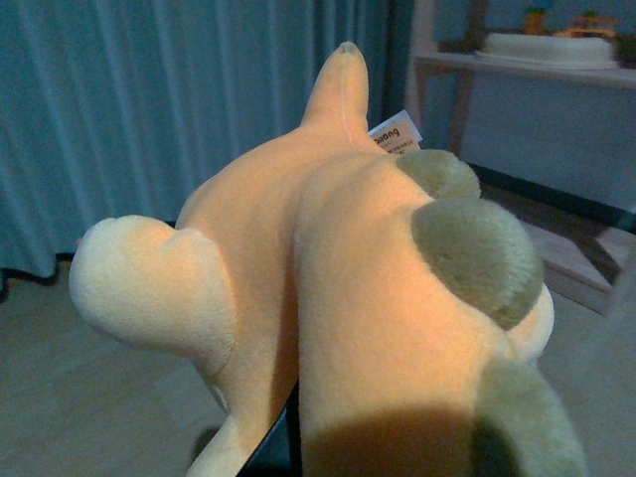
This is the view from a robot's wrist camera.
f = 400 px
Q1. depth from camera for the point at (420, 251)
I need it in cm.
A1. 6.5 centimeters

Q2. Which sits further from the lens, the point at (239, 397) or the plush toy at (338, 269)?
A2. The point at (239, 397)

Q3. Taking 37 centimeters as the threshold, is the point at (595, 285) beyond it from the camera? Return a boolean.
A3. True

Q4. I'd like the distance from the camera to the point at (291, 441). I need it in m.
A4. 0.081 meters

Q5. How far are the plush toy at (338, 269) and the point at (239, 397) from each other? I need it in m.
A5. 0.066 meters

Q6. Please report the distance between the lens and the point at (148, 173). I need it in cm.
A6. 104.2 centimeters

